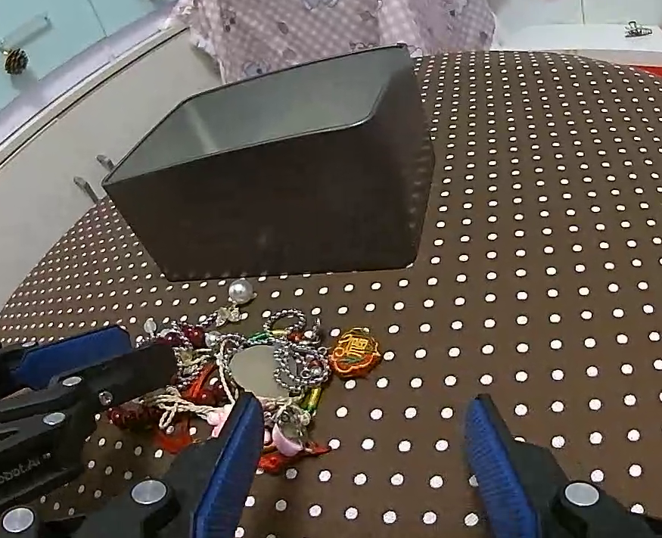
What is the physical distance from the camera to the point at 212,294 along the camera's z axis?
0.743ft

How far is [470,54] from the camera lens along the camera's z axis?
352 mm

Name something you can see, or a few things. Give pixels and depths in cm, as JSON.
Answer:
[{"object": "round silver pendant", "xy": [259, 370], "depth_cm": 16.9}, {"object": "box", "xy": [273, 179], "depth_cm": 18.0}, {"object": "orange charm", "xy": [356, 353], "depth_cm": 16.1}]

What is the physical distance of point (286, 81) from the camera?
0.234 metres

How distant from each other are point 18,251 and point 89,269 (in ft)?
1.713

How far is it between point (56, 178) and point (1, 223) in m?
0.134

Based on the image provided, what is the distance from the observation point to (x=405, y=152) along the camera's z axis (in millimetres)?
187

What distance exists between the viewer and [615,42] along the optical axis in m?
1.042

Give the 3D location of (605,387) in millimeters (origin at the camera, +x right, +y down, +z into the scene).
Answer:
(86, 36, 126)

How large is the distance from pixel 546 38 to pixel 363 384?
141.2cm

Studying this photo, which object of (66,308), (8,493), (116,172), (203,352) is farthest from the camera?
(66,308)

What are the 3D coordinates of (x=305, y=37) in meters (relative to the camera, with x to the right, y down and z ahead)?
(-0.061, -0.502, 0.933)

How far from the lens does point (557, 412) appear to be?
0.413 ft

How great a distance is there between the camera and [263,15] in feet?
3.061

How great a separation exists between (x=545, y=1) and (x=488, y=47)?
35.8cm

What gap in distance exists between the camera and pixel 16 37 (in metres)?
0.676

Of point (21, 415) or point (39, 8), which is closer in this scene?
point (21, 415)

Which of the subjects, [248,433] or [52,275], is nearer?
[248,433]
